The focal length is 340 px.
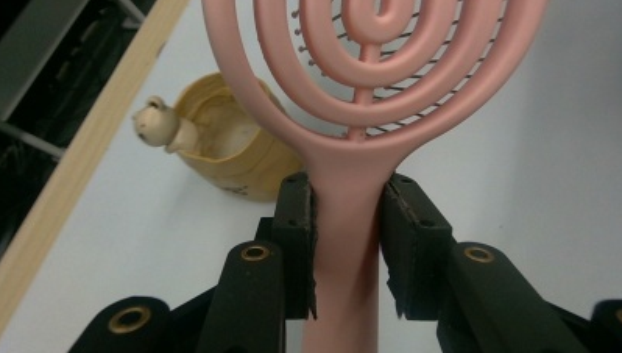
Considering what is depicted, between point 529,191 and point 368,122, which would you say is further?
point 529,191

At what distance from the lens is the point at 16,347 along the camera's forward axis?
0.294 meters

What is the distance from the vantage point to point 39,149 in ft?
4.539

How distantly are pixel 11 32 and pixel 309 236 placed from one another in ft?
5.675

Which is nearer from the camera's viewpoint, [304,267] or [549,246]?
[304,267]

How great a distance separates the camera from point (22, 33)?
1308mm

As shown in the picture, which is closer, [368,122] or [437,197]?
[368,122]

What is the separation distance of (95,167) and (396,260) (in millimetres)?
404

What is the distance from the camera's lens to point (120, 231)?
0.307 metres

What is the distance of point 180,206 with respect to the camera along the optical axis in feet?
0.972

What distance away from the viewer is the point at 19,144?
4.800 ft

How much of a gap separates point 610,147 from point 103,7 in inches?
90.79

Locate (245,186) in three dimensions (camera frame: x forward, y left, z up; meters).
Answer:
(0.233, 0.045, -0.007)

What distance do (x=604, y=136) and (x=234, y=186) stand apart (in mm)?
241

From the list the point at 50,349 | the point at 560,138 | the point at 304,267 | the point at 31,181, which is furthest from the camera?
the point at 31,181

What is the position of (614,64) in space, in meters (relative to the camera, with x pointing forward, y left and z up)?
(0.224, -0.205, 0.075)

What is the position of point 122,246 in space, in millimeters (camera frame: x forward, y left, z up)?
(300, 167, -61)

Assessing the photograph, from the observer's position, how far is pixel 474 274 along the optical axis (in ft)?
0.209

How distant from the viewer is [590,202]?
0.647 ft

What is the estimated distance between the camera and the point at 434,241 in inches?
2.83

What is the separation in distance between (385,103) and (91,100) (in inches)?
73.04

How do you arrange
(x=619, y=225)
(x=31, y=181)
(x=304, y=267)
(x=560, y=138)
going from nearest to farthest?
(x=304, y=267) → (x=619, y=225) → (x=560, y=138) → (x=31, y=181)

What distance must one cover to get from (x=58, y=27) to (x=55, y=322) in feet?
5.173
